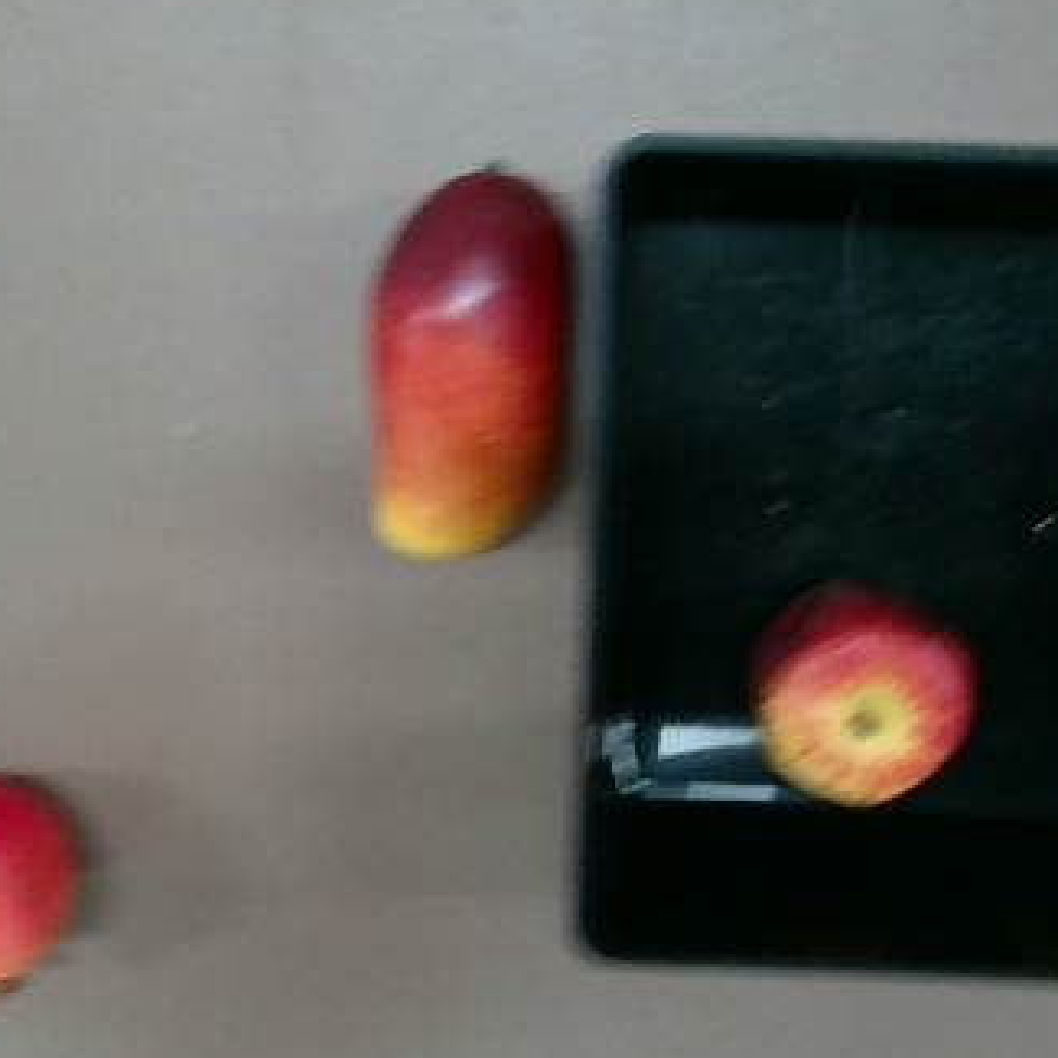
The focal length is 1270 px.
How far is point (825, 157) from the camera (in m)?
0.313
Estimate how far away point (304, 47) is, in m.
0.393
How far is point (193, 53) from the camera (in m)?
0.395
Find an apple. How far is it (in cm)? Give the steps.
Location: (864, 685)
Opposite edges: (755, 646), (959, 748)
Size in the image = √((959 − 755)² + (748 − 646)²) = 228 px
True size ≈ 7.4 cm
Depth = focal length × true size / size in the image = 1270 × 7.4 / 228 = 41.2 cm
